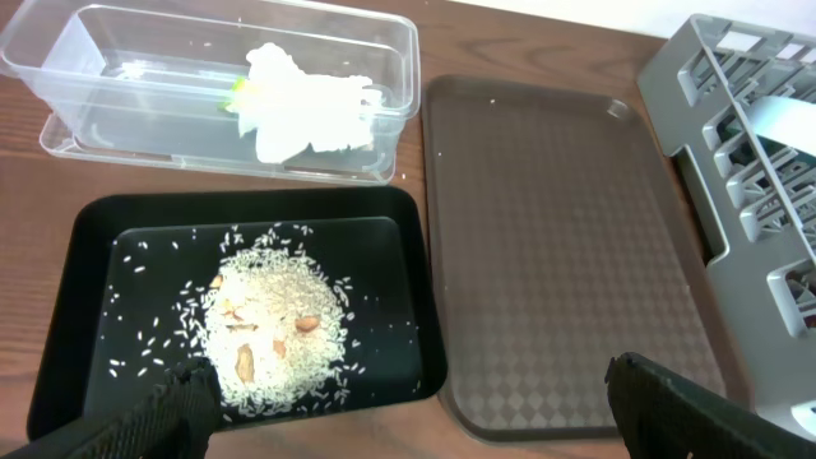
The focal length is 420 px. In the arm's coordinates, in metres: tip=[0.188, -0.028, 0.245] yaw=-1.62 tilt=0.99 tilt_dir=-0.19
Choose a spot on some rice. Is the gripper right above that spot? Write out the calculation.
Rice: pixel (268, 325)
Spot straight below the gripper: (339, 439)
Gap right in the picture ≈ -0.064 m
Gap up in the picture ≈ 0.080 m
Picture right, in the arm's axes = (cos(yaw), sin(yaw)) = (cos(-1.62), sin(-1.62)) = (-0.049, -0.999)
Picture up, in the arm's axes = (-sin(yaw), cos(yaw)) = (0.999, -0.049)
Move = gap right × picture right + gap up × picture up = -0.064 × (-0.049, -0.999) + 0.080 × (0.999, -0.049) = (0.083, 0.060) m
Target = tip + move = (0.188, -0.028) + (0.083, 0.060) = (0.271, 0.032) m
Distance to move = √(0.083² + 0.060²) = 0.102 m
Lined up (within 0.02 m)? 0.102 ≥ 0.02, so no
